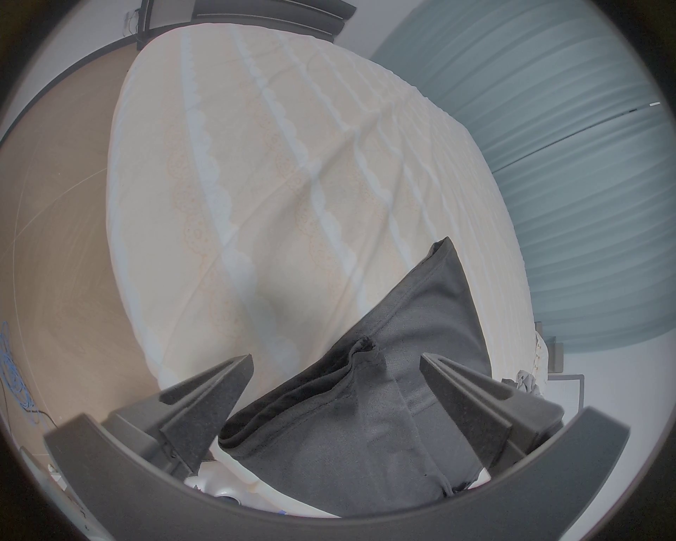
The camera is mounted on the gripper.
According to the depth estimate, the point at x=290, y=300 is 117 millimeters from the camera.
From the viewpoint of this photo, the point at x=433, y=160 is 292 millimeters away.
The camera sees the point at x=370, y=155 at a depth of 191 millimeters.
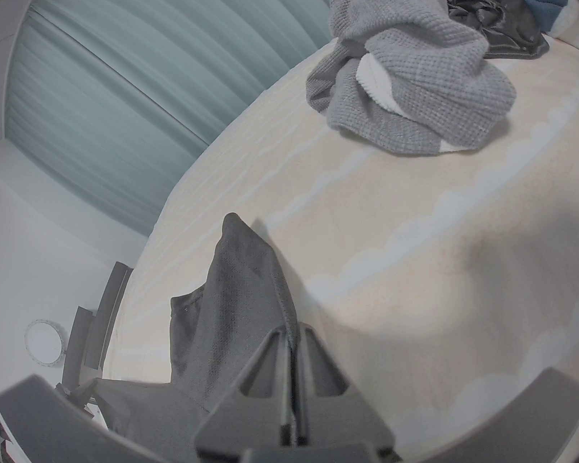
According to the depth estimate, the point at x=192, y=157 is 1329 millimeters from the camera.
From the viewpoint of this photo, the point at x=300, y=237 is 130 millimeters away.
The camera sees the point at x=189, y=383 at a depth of 111 millimeters.
